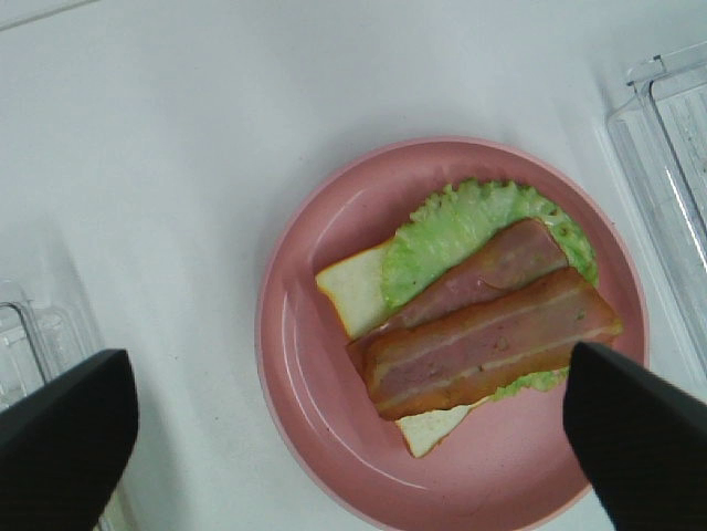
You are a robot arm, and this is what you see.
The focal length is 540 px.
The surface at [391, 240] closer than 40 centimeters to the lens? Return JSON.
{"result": true}

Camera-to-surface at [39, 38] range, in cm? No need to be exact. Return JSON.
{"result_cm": 31}

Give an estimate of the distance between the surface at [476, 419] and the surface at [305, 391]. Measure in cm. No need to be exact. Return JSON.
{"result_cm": 10}

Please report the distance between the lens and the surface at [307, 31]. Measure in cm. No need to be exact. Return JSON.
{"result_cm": 32}

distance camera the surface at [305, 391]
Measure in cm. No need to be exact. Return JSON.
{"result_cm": 30}

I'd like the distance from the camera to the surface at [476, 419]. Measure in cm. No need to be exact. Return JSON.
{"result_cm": 31}

